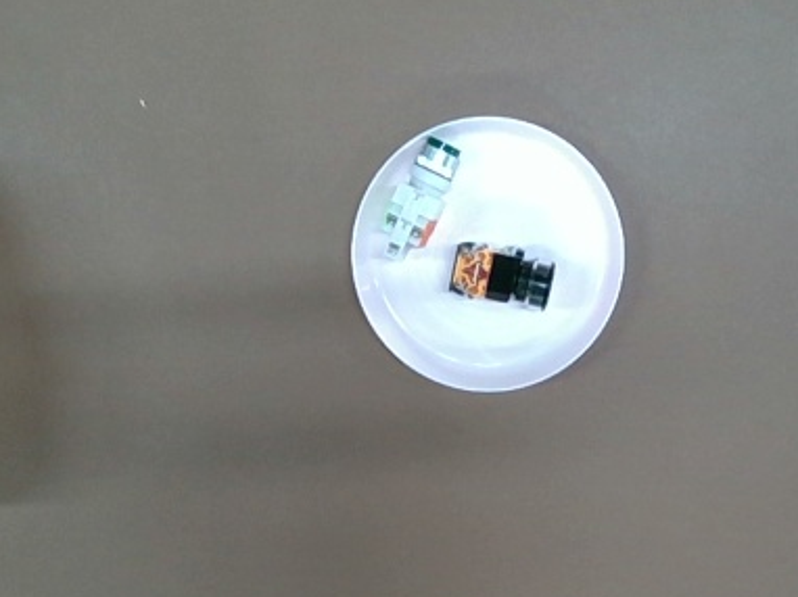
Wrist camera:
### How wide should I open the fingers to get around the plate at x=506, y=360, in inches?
Around 7.3 inches, I'd say.

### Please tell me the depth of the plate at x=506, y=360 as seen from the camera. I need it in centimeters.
Roughly 57.3 centimeters from the viewpoint.

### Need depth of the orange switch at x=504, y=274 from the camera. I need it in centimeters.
53.6 centimeters, roughly.

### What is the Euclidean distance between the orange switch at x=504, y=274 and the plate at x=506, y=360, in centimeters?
Straight line: 6.6 centimeters.

